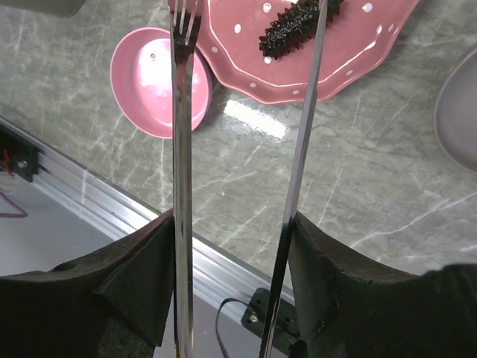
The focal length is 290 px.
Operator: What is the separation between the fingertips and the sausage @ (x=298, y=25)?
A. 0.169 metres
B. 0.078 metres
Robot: A
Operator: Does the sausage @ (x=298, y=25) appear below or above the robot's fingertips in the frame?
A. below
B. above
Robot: B
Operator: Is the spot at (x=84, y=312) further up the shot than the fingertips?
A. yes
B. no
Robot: B
